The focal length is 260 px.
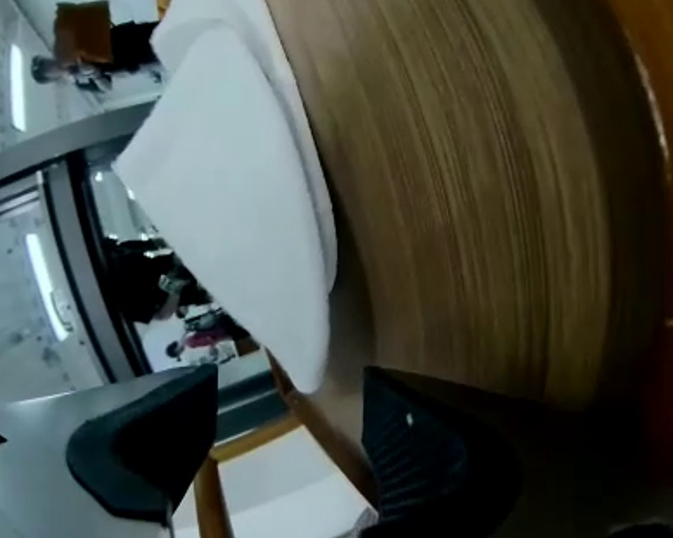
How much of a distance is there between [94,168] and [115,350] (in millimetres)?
514

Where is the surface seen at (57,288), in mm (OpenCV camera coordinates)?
(-684, 71, 428)

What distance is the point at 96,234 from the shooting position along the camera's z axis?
0.507 meters

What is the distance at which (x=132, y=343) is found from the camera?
58.8 cm

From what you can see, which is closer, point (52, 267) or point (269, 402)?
point (52, 267)

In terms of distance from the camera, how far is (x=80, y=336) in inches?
18.63

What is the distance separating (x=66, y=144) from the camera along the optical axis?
1.182 feet

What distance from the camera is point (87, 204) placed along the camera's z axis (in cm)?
48.2

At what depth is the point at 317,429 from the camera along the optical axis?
0.837 ft

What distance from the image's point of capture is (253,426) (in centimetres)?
70.8

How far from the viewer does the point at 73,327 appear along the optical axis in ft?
1.541

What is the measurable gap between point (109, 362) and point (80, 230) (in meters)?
0.355

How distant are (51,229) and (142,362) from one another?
17.83 inches

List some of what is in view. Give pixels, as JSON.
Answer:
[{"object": "slipper", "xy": [237, 185]}]

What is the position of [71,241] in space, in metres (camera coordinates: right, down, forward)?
(-0.634, -0.052, 0.431)

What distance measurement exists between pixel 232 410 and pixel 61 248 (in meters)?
0.701
